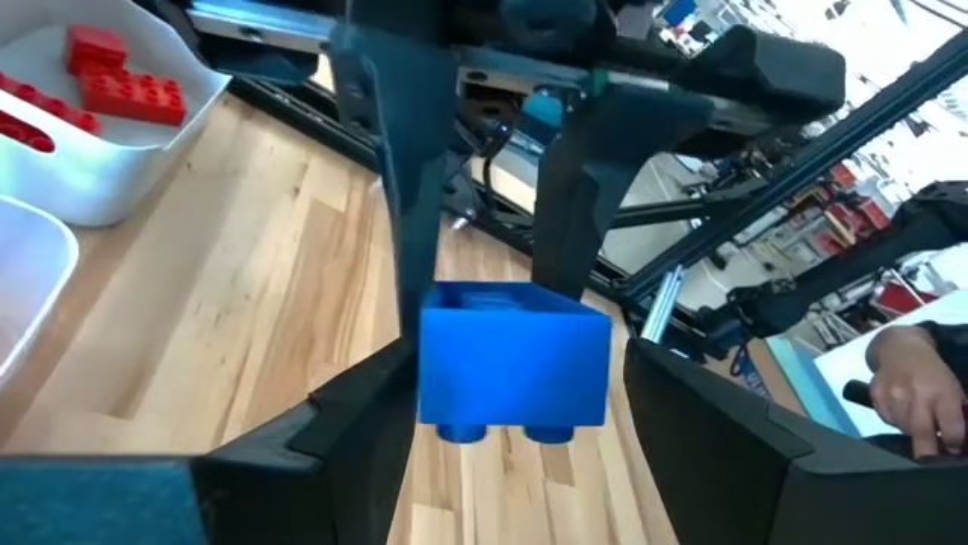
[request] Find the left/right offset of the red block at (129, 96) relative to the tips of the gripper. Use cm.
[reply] I'd say 28.2 cm left.
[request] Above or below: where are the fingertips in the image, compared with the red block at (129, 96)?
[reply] The fingertips appear below the red block at (129, 96) in the image.
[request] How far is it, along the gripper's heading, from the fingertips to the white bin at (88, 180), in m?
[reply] 0.183 m in the pointing direction.
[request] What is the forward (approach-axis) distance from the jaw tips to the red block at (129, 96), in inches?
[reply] Roughly 11.5 in ahead of the tips.
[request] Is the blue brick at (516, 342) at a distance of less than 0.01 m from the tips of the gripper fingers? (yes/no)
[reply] no
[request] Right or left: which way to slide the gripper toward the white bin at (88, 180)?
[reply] Going by the photo, left.
